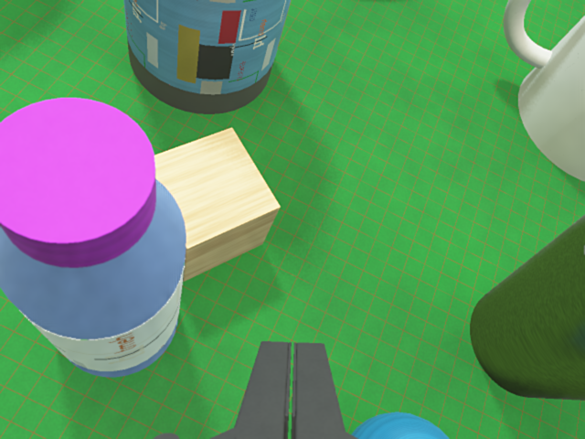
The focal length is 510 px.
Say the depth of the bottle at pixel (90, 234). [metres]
0.088 m

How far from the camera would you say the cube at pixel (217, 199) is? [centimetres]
18.0 cm

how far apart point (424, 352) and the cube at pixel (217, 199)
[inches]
4.3 in

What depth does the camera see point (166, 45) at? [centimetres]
20.1 cm

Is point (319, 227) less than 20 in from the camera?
yes

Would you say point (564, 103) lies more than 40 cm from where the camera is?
no

